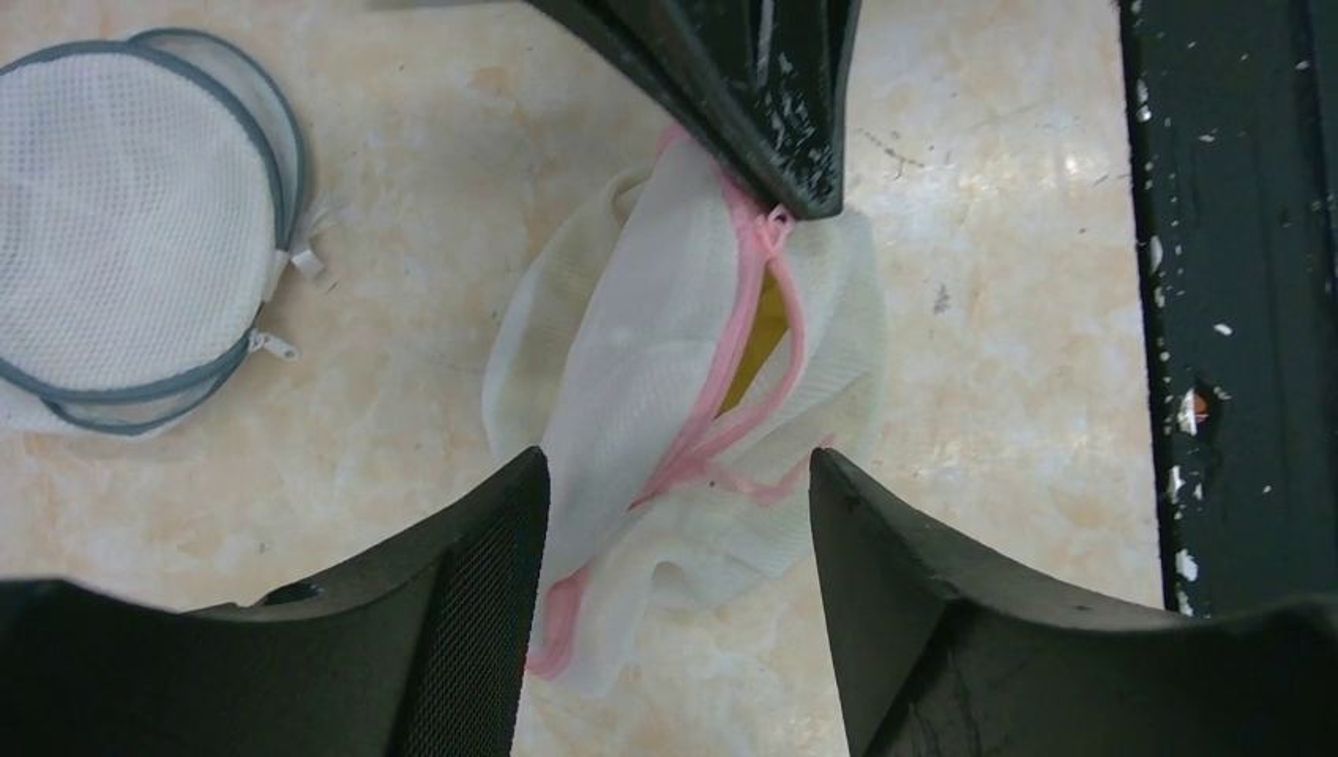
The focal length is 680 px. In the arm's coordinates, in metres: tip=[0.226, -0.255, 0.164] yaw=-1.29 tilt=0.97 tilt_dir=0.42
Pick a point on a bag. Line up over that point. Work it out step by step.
Bag: at (690, 355)
Going straight down, the gripper lands at: (684, 466)
Error right in the picture ≈ 0.003 m
Error up in the picture ≈ 0.023 m
Picture right, in the arm's axes = (cos(yaw), sin(yaw)) = (cos(-1.29), sin(-1.29)) = (0.277, -0.961)
Picture up, in the arm's axes = (-sin(yaw), cos(yaw)) = (0.961, 0.277)
Move = error right × picture right + error up × picture up = 0.003 × (0.277, -0.961) + 0.023 × (0.961, 0.277) = (0.023, 0.003) m
Goal = tip + move = (0.226, -0.255) + (0.023, 0.003) = (0.249, -0.252) m
Length of the move = √(0.023² + 0.003²) = 0.023 m
Lined up before moving (within 0.02 m)? 0.023 ≥ 0.02, so no
